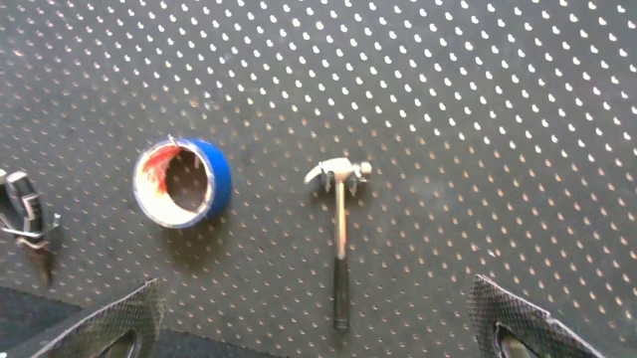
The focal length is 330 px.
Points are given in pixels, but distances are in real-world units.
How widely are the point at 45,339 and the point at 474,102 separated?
358 millimetres

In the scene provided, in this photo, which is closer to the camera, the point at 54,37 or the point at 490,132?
the point at 490,132

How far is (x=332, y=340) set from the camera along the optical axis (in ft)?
1.253

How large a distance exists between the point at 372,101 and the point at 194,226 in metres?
0.251

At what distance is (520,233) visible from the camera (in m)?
0.336

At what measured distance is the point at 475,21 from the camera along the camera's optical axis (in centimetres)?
32.1

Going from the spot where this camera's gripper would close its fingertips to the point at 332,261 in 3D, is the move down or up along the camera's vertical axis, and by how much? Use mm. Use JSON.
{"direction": "down", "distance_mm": 59}

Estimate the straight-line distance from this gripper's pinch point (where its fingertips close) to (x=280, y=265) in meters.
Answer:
0.291

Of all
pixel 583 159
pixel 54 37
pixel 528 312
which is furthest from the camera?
pixel 54 37

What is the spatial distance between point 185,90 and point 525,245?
1.331 feet

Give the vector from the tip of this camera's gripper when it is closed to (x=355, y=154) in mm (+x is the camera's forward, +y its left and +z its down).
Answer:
(252, -42, -60)

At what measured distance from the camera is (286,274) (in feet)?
1.245

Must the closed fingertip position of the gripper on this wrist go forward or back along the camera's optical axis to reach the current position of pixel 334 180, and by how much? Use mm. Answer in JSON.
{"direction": "forward", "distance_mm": 236}

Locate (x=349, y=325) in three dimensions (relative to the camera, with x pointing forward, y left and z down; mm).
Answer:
(373, -38, 165)

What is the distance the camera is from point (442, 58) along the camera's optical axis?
12.93 inches

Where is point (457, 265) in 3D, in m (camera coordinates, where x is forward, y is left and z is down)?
(0.349, -0.151, 0.089)

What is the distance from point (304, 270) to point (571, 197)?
29.0 centimetres

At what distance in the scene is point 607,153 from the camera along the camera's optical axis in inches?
12.50

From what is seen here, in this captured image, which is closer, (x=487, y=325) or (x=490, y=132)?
(x=487, y=325)

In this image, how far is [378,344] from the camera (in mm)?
374

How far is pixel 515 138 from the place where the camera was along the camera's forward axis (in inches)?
12.88

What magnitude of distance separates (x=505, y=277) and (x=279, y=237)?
24.8 cm

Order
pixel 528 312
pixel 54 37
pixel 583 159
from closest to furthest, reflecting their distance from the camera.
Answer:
pixel 528 312 < pixel 583 159 < pixel 54 37

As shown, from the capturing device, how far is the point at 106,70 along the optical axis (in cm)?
38.3

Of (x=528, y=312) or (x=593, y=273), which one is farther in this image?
(x=593, y=273)

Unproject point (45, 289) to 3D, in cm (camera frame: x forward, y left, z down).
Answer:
(43.5, 36.5, 14.5)

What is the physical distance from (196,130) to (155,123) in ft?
0.171
